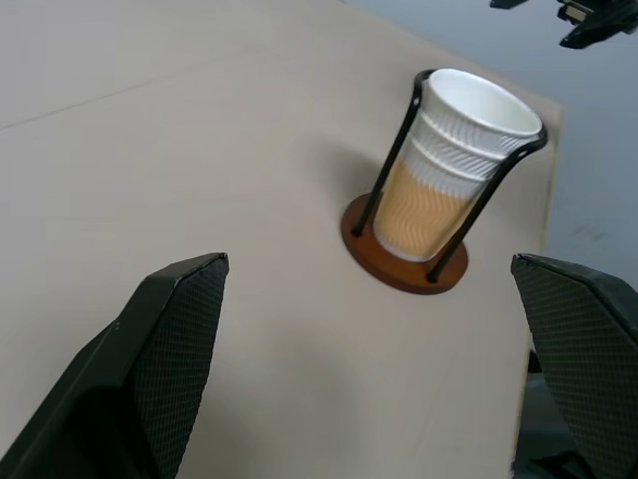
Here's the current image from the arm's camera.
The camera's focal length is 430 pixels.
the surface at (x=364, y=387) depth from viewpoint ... 0.244 m
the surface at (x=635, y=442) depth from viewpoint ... 0.062 m
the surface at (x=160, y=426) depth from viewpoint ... 0.067 m
